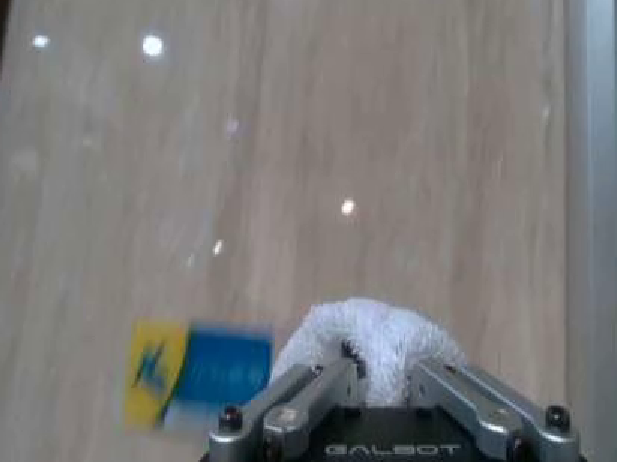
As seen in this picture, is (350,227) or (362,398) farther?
(350,227)

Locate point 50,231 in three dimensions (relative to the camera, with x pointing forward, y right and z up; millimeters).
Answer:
(423, -211, 0)

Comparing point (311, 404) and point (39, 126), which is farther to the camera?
point (39, 126)

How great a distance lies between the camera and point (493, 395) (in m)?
0.152

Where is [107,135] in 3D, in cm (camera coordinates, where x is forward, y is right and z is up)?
(42.2, -16.7, 6.1)

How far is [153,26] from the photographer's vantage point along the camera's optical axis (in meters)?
0.425

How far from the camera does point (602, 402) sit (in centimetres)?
30.1

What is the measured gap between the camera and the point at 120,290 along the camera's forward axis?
0.405m

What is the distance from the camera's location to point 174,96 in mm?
414

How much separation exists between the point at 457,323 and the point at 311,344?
18.5 cm

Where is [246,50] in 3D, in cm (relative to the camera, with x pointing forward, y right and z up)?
(40.5, -5.0, 11.3)

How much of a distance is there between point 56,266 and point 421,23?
1.085 ft

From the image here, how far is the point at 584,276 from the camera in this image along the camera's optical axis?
12.76 inches

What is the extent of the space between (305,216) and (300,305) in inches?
1.99

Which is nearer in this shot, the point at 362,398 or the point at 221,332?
the point at 362,398

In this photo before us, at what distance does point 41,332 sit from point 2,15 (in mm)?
215

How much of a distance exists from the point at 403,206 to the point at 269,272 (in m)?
0.109

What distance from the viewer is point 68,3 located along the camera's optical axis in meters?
0.444

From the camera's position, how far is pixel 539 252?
34.3cm

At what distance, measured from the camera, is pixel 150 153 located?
0.412 metres

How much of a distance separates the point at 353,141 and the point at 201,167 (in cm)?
12.4
